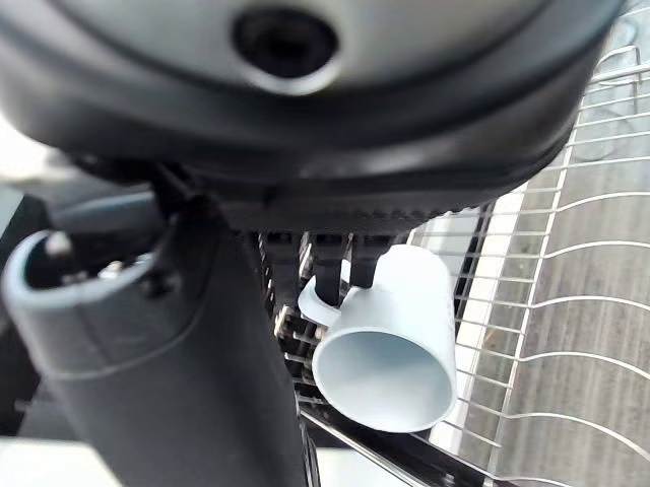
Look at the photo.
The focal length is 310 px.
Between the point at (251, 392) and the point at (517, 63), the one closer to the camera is the point at (517, 63).
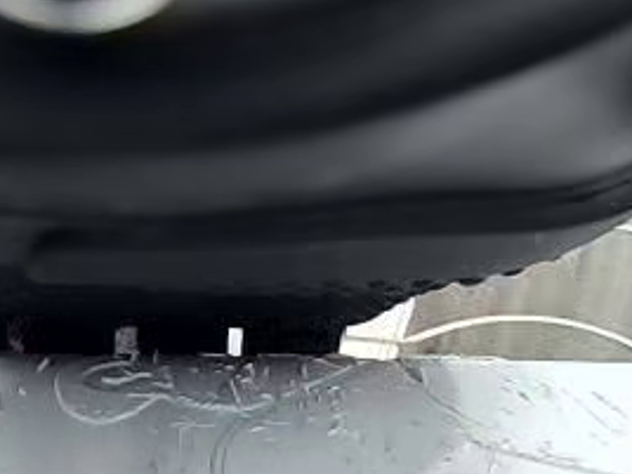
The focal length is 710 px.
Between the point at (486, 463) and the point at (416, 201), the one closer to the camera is the point at (416, 201).
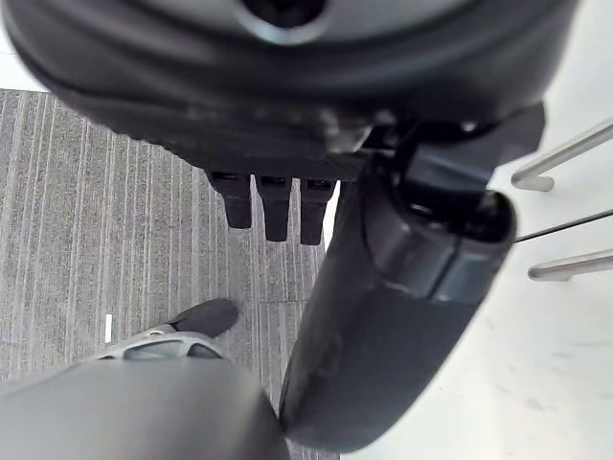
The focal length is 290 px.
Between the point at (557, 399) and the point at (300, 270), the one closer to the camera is the point at (557, 399).
